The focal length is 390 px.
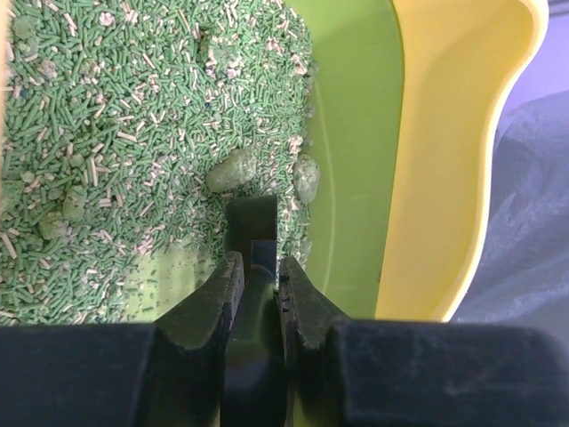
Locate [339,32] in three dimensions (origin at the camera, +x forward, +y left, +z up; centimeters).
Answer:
(25.4, -3.6, 11.9)

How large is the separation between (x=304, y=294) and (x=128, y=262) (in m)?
0.115

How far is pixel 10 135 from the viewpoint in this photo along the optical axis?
0.443 feet

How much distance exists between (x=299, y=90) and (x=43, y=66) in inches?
6.40

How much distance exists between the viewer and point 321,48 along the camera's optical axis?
26.6 centimetres

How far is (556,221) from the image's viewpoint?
0.260 m

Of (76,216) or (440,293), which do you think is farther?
(440,293)

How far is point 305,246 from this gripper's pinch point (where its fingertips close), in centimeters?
13.8

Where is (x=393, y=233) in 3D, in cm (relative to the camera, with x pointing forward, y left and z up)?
(25.0, -7.0, -1.3)

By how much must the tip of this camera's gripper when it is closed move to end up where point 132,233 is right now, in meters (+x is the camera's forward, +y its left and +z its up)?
(0.031, 0.062, 0.009)

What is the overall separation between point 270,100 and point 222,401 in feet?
0.657

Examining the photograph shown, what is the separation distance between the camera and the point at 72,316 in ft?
0.542

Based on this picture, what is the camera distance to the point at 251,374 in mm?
72

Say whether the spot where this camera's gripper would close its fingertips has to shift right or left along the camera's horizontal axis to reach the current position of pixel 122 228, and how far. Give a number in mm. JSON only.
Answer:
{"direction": "left", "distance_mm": 66}

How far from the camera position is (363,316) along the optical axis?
0.259 meters

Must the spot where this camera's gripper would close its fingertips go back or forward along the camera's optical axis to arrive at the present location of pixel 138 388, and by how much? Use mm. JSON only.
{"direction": "back", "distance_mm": 114}

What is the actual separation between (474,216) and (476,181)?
0.018 m

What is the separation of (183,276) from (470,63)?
0.194 meters

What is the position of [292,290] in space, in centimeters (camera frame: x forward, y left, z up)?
(10.2, -0.2, -2.0)

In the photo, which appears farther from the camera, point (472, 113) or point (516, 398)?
point (472, 113)

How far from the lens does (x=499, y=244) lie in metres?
0.274

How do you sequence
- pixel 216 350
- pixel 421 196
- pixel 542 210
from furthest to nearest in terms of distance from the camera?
pixel 542 210 → pixel 421 196 → pixel 216 350

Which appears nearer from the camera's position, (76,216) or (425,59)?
(76,216)

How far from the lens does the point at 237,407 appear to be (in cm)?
7.0

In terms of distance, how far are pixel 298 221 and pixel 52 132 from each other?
6.69 inches

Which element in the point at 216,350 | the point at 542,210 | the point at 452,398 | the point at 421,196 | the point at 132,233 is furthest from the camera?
the point at 542,210

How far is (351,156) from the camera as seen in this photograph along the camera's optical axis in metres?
0.272
